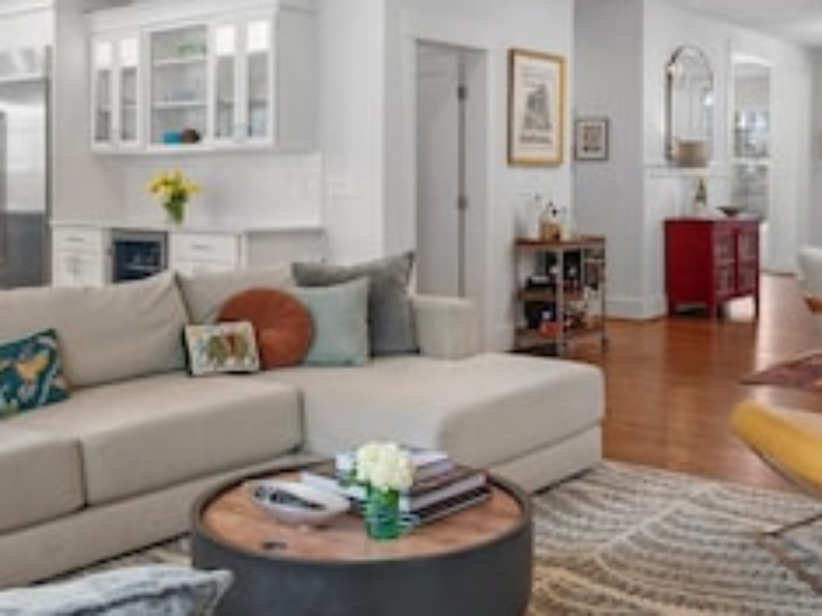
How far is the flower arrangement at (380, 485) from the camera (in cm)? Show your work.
Endpoints: (383, 442), (383, 540)
Actual span ≈ 21.9 cm
Span in pixels = 540 − 442 = 98 px
Focal length ≈ 1030 px
Depth = focal length × actual span / span in pixels = 1030 × 21.9 / 98 = 230.2 cm
